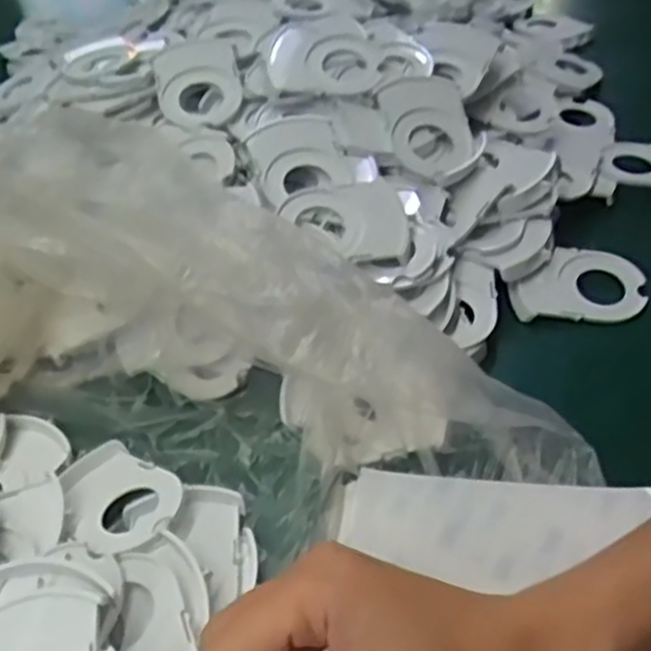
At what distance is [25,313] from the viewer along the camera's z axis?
0.42 meters

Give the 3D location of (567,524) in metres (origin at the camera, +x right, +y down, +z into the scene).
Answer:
(0.109, 0.090, 0.337)

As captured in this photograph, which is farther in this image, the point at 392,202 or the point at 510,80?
the point at 510,80

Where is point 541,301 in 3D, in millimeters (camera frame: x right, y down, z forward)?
(128, -14, 450)

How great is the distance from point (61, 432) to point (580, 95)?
1.591ft

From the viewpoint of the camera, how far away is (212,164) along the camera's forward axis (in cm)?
46.0

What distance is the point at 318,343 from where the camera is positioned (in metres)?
0.37

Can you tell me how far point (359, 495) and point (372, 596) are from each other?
13.1 centimetres

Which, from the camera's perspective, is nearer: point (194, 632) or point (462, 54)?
point (194, 632)

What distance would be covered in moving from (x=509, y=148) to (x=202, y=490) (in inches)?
11.61

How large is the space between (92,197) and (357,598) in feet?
0.95

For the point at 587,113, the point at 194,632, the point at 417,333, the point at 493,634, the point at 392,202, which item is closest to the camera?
the point at 493,634

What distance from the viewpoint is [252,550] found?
0.35 meters

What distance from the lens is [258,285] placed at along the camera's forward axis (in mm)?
375

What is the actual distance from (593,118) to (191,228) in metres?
0.37

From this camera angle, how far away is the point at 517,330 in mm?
450

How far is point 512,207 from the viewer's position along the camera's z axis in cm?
47.1

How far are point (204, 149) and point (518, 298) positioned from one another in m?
0.21

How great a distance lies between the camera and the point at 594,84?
66.7cm

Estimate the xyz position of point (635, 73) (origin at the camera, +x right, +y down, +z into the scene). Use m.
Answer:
(0.282, -0.228, 0.697)

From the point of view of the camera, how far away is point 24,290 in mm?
416

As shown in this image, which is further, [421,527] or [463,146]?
[463,146]

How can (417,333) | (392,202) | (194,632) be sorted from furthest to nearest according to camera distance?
(392,202) → (417,333) → (194,632)
